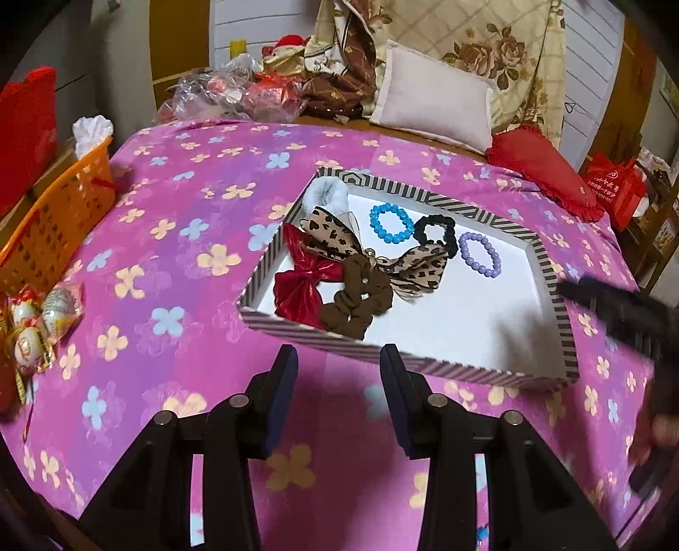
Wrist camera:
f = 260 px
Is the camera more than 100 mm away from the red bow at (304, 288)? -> yes
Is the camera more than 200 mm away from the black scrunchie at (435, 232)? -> yes
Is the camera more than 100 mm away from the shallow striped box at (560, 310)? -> yes
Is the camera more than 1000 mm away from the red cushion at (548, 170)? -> no
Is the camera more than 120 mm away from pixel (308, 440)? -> yes
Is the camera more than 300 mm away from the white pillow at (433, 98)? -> yes
